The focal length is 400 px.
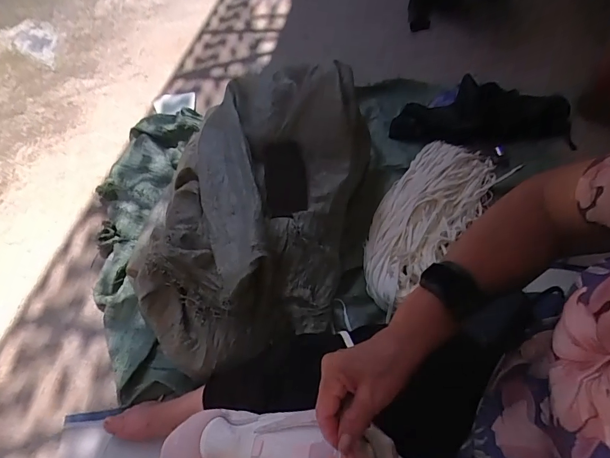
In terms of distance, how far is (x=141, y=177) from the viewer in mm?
1165

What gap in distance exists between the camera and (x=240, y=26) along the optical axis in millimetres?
1966

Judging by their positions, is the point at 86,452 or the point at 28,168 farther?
the point at 28,168

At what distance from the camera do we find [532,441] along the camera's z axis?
1.032ft

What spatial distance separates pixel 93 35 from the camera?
1.77 metres

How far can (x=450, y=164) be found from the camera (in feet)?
3.42

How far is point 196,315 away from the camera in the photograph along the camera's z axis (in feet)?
2.44

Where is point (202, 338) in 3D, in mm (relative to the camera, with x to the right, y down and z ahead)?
(-190, 202, 739)

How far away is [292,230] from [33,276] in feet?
2.35

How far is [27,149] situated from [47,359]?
807 millimetres

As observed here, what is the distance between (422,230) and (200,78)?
110.3 cm

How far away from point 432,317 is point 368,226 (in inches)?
25.69

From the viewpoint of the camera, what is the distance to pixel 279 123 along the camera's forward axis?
3.073 ft

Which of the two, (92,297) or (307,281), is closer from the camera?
(307,281)

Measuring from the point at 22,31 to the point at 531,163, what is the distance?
220.6cm

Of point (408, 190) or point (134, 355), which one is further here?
point (408, 190)

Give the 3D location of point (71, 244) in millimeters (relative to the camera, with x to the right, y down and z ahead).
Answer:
(-627, 42, 1076)

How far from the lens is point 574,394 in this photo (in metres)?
0.26

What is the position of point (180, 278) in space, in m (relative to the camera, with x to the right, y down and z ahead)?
(-0.232, 0.091, 0.744)

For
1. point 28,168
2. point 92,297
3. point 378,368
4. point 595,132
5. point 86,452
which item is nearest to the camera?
point 378,368

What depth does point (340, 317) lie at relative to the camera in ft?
2.72

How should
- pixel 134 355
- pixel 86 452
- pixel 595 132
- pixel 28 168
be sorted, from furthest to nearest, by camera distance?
1. pixel 28 168
2. pixel 595 132
3. pixel 134 355
4. pixel 86 452

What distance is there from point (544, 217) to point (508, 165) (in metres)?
0.80
